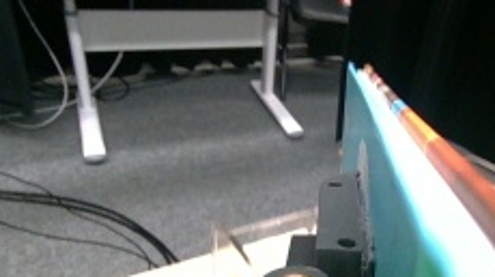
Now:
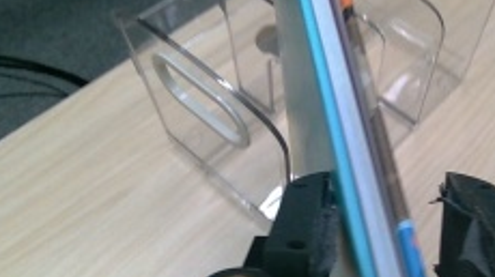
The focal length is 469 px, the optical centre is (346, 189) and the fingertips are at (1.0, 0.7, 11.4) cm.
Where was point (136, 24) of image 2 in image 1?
[227, 238]
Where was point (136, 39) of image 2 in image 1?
[222, 249]
